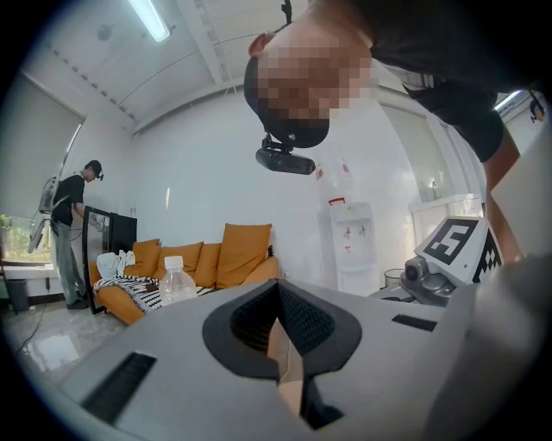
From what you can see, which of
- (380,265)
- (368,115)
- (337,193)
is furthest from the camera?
(368,115)

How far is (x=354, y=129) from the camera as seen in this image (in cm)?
118.7

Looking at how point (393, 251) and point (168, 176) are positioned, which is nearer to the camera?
point (393, 251)

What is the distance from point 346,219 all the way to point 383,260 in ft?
2.390

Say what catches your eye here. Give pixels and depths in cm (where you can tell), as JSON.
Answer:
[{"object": "standing person", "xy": [65, 244]}, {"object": "bottle", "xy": [177, 281], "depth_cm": 17.4}, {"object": "water dispenser", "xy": [349, 243]}]

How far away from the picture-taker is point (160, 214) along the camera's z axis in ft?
4.094

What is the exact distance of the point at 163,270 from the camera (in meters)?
0.877

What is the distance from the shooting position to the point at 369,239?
754 mm

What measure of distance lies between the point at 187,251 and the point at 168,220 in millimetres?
590

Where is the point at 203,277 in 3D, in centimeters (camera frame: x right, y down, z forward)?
(-52.7, 42.7, 82.2)

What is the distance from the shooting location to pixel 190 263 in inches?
35.57

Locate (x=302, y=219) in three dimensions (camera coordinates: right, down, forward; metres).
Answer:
(0.227, 0.002, 1.109)

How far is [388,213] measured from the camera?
3.417 ft

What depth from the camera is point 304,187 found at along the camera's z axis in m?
1.141

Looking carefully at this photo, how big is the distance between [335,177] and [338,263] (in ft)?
2.013

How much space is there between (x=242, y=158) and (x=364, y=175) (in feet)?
4.064

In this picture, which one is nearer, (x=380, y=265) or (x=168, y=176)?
(x=380, y=265)

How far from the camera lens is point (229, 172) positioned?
4.031 feet
